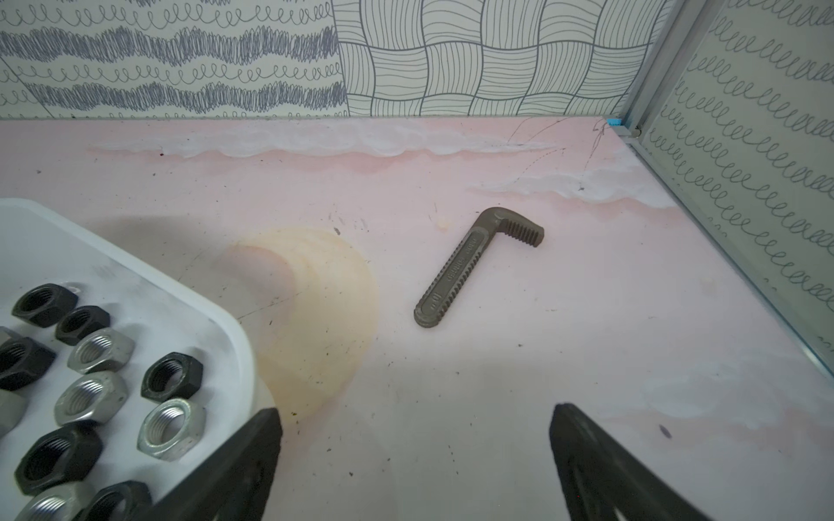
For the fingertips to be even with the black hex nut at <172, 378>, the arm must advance 2 in.
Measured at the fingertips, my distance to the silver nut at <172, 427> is 6 in.
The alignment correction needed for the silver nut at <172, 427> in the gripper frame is 5 in to the left and 2 in down.
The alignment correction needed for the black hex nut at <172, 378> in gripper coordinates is 6 in to the left and 2 in down.
